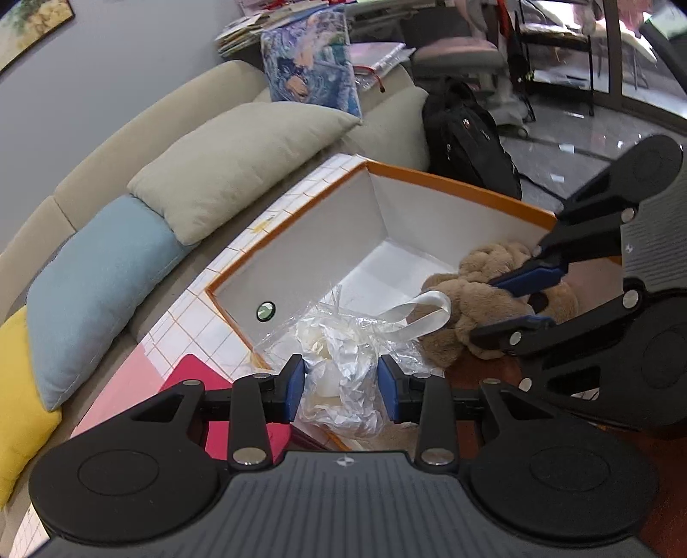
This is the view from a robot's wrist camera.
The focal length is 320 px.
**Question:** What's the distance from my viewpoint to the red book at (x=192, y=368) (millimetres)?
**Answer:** The depth is 208 mm.

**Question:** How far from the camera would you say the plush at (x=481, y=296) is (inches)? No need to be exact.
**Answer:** 7 in or so.

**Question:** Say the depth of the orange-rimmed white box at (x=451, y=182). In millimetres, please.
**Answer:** It's about 261 mm away.

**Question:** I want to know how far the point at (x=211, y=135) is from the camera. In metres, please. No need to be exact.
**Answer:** Close to 0.63 m.

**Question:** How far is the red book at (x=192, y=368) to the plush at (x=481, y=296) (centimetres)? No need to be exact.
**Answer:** Approximately 20 cm.

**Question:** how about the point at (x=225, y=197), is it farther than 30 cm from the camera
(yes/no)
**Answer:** yes

